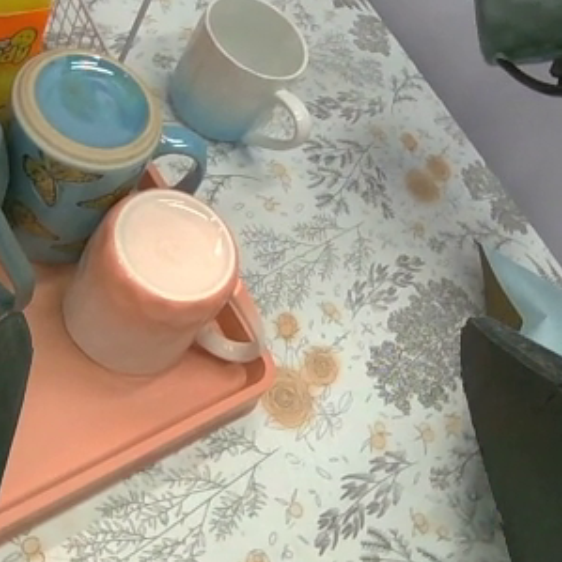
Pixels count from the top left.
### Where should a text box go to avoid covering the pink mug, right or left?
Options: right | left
right

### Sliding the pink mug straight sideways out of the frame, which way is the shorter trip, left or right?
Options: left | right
left

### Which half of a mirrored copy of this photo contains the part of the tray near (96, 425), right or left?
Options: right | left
right

